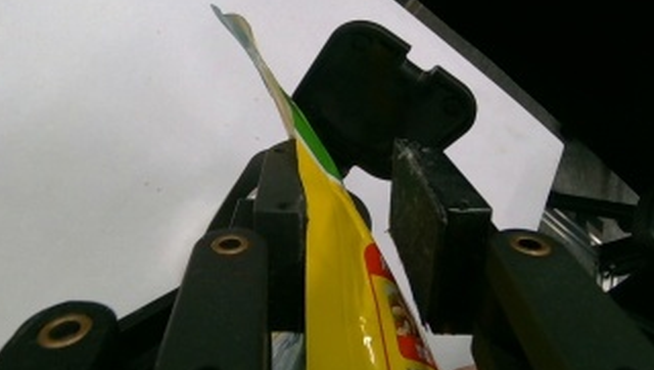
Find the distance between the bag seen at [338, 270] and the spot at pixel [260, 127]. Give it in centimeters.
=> 25.6 cm
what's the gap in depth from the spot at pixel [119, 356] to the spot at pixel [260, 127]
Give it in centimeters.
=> 26.7 cm
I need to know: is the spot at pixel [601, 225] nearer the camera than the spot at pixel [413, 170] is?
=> No
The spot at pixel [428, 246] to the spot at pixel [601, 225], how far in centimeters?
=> 164.1 cm
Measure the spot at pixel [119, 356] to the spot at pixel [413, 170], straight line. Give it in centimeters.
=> 6.6 cm
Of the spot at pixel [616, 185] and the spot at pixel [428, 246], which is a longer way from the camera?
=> The spot at pixel [616, 185]
